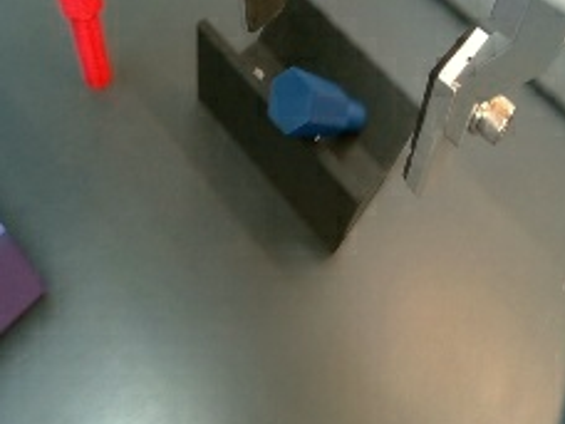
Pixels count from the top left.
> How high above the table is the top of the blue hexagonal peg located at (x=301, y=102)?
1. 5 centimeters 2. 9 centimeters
2
